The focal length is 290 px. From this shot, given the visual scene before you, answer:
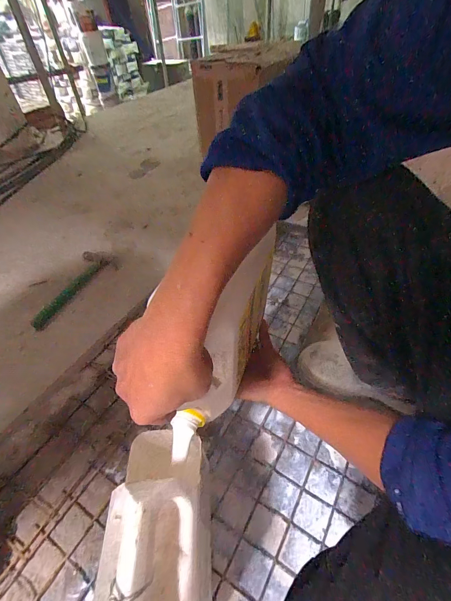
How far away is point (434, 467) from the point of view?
24.9cm

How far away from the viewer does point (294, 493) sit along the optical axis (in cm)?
50.1

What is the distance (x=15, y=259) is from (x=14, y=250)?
2.37 inches

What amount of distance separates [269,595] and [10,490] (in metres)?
0.47

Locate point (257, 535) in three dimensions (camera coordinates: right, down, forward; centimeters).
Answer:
(5.1, 37.4, 46.4)

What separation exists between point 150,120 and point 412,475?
94.84 inches

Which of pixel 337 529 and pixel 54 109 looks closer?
pixel 337 529

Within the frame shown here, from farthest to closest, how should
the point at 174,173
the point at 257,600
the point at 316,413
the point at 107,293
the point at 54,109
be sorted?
the point at 54,109, the point at 174,173, the point at 107,293, the point at 257,600, the point at 316,413

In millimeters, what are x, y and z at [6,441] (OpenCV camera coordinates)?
(-434, 279, 579)

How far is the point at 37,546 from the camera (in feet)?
1.53

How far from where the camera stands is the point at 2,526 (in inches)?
18.85

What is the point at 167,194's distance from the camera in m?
1.25

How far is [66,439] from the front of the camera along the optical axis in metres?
0.58

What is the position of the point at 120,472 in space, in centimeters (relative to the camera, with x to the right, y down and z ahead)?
(-19.3, 31.6, 53.6)

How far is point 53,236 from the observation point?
41.74 inches

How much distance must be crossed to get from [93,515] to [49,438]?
7.49 inches

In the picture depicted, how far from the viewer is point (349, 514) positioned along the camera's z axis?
18.57 inches

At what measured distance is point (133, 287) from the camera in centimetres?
85.1

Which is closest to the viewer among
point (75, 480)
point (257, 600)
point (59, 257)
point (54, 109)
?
point (257, 600)

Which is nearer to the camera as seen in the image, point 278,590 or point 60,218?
point 278,590

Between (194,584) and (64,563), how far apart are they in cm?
31.9

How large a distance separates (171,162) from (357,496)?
1544 millimetres
